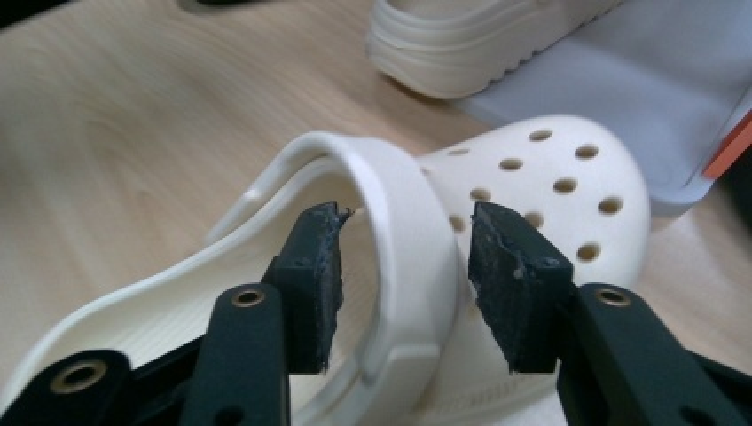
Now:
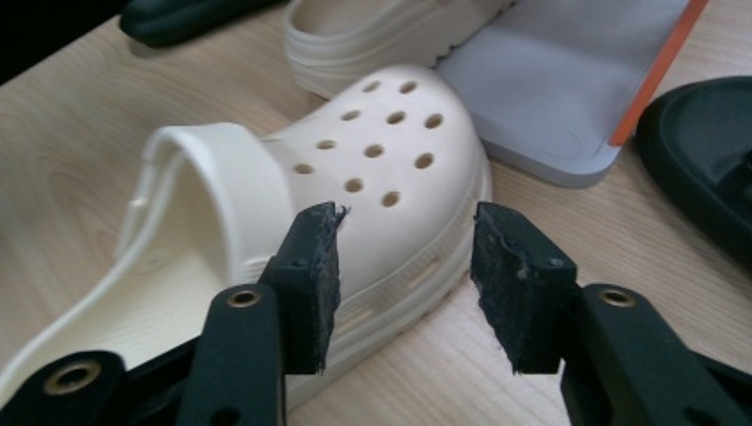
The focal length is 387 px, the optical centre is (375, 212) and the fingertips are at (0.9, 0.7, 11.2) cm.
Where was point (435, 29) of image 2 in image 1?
[527, 31]
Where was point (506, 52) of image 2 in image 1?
[588, 66]
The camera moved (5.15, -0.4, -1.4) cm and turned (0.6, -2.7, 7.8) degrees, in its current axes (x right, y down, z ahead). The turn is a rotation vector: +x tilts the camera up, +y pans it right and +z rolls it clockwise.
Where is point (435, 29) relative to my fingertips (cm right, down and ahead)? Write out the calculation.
Match in image 1: (527, 31)
Lens distortion: small
Corrected for the turn = (527, 31) rotated by (-0.6, 2.7, -7.8) degrees = (521, 12)
Disparity in x = 521 - 435 = 86 px
Pixels from centre = 521 - 375 = 146 px
Depth = (focal length · move right - pixels from centre · move ahead) / disparity = (387 · 5.15 - 146 · (-1.4)) / 86 = (1993.05 - (-204.4)) / 86 = 2197.45 / 86 = 25.6 cm
Right of the camera = (x - centre x) · depth / focal length = (435 - 375) · 25.6 / 387 = 4.0 cm
Down from the camera = (y - centre y) · depth / focal length = (29 - 212) · 25.6 / 387 = -12.1 cm
From the fingertips = (right, down, depth) - fingertips = (4.0, -12.1, 25.6) - (0.9, 0.7, 11.2) = (3.1, -12.8, 14.4) cm
If I closed now, would that point be between the fingertips? no
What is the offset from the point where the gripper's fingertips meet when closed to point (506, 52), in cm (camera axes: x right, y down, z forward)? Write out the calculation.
Match in image 1: (588, 66)
Lens distortion: small
Corrected for the turn = (588, 66) rotated by (-0.6, 2.7, -7.8) degrees = (589, 37)
Disparity in x = 589 - 506 = 83 px
Pixels from centre = 589 - 375 = 214 px
Depth = (focal length · move right - pixels from centre · move ahead) / disparity = (387 · 5.15 - 214 · (-1.4)) / 83 = (1993.05 - (-299.6)) / 83 = 2292.65 / 83 = 27.6 cm
Right of the camera = (x - centre x) · depth / focal length = (506 - 375) · 27.6 / 387 = 9.3 cm
Down from the camera = (y - centre y) · depth / focal length = (52 - 212) · 27.6 / 387 = -11.4 cm
From the fingertips = (right, down, depth) - fingertips = (9.3, -11.4, 27.6) - (0.9, 0.7, 11.2) = (8.4, -12.1, 16.4) cm
If I closed now, would that point be between the fingertips? no
